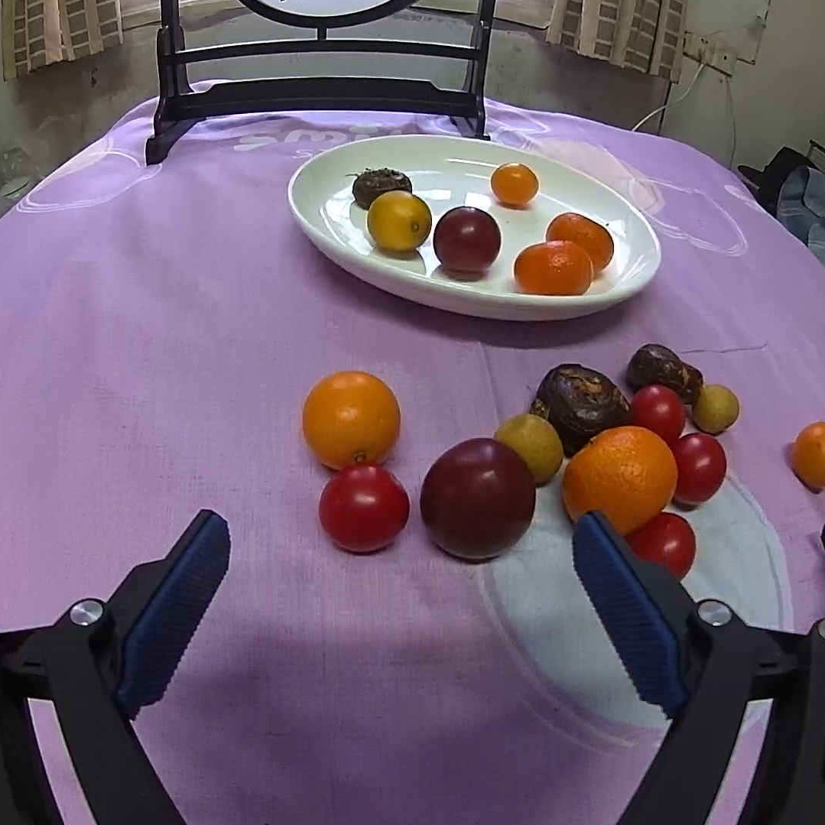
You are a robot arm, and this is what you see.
1. Which is the far one, the white plate seen at (446,168) or the dark brown fruit seen at (476,496)?
the white plate
2. Pick the farther one: the yellow fruit seen at (400,220) or the dark stand seen at (183,106).
the dark stand
3. To pick up the dark brown fruit seen at (476,496), how wide is it across (cm)?
about 4 cm
